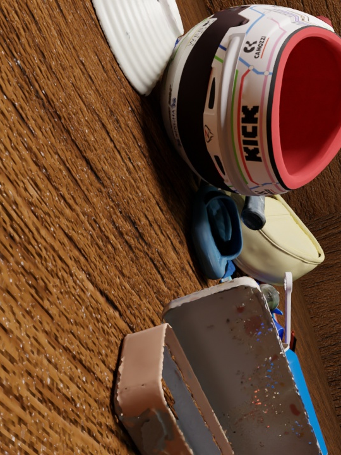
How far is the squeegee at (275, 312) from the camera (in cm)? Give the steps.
Opposite edges: (273, 286), (291, 351)
Real size parallel to the image plane ~ 10.3 cm
Apparent size = sqrt((291 - 273)**2 + (351 - 286)**2) = 67 px
Focal length ~ 580 px
Distance from the camera = focal length * real size / apparent size = 580 * 10.3 / 67 = 89.2 cm
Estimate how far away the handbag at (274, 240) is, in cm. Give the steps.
Opposite edges: (265, 199), (319, 264)
Real size parallel to the image plane ~ 14.2 cm
Apparent size = sqrt((319 - 265)**2 + (264 - 199)**2) = 85 px
Distance from the camera = focal length * real size / apparent size = 580 * 14.2 / 85 = 96.9 cm
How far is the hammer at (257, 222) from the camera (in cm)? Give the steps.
Opposite edges: (253, 195), (270, 310)
Real size parallel to the image plane ~ 22.3 cm
Apparent size = sqrt((270 - 253)**2 + (310 - 195)**2) = 116 px
Distance from the camera = focal length * real size / apparent size = 580 * 22.3 / 116 = 111.5 cm
